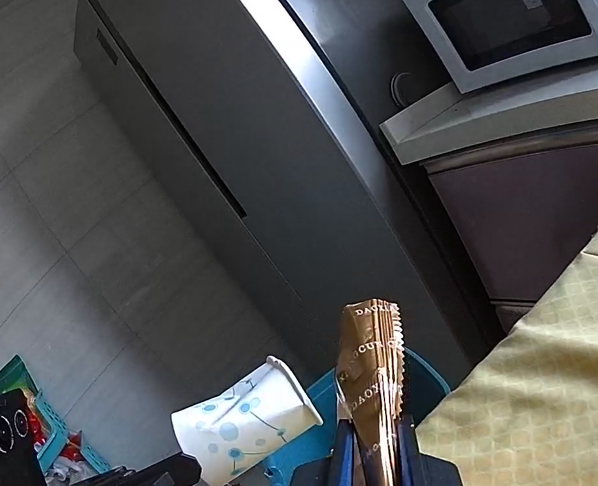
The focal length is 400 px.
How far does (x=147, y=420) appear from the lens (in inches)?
51.30

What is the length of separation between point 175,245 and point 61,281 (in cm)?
45.2

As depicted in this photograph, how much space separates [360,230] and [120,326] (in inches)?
39.24

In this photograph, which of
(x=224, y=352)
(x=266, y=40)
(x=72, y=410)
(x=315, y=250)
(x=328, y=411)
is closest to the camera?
(x=328, y=411)

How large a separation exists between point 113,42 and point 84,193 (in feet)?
1.852

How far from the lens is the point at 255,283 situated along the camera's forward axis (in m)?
1.382

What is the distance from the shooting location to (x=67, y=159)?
1.284 m

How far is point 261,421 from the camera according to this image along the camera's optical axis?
197 mm

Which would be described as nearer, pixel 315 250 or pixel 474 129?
pixel 474 129

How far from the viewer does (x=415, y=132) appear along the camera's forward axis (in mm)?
677

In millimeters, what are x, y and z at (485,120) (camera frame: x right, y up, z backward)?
(259, 193, -519)

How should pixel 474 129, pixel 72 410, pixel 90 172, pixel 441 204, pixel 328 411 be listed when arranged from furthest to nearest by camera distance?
pixel 90 172
pixel 72 410
pixel 441 204
pixel 474 129
pixel 328 411

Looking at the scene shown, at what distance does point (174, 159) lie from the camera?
1.191 m

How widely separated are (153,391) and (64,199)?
2.566 ft

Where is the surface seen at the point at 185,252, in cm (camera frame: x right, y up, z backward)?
(-42.8, -2.2, -146.0)

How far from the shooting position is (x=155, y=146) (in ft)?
4.032

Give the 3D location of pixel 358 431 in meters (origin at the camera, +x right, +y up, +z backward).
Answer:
(0.016, -0.052, -0.101)

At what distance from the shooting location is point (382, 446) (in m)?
0.093

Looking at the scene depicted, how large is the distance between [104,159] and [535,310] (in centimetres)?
147.9

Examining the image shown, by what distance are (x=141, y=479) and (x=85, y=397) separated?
1.301 metres

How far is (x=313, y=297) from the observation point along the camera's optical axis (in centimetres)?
111.7

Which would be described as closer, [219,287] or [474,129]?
[474,129]

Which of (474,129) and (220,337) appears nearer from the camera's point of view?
(474,129)
